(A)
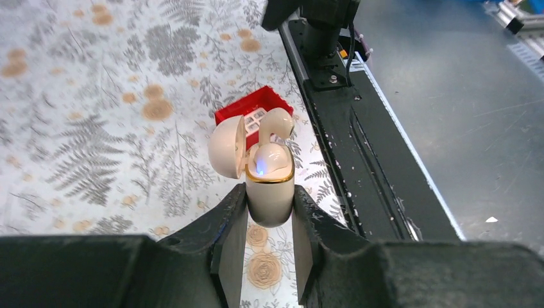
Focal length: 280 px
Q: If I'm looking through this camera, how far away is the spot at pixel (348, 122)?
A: 44.0 cm
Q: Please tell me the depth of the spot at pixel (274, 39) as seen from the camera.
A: 54.6 cm
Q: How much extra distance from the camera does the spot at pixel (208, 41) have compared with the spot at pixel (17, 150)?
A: 15.2 cm
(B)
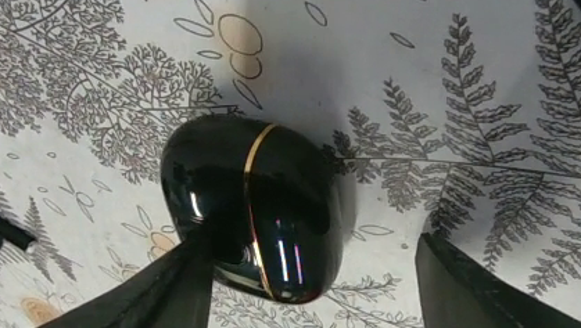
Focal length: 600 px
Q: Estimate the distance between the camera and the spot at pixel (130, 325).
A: 8.9 cm
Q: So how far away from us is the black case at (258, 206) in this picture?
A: 13.4 cm
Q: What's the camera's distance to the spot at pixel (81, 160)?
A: 19.5 cm
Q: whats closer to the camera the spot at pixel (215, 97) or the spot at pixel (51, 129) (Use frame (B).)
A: The spot at pixel (215, 97)
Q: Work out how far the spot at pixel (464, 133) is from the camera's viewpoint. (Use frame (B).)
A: 12.4 cm
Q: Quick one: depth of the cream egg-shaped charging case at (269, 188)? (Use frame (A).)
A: 11.6 cm
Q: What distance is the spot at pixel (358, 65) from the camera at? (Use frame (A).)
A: 51.6 cm
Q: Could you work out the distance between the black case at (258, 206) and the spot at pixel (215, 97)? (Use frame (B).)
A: 3.3 cm
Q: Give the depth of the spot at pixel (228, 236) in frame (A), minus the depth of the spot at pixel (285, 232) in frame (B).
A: -5.1 cm
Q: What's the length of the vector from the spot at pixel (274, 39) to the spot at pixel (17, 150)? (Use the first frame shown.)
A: 45.5 cm
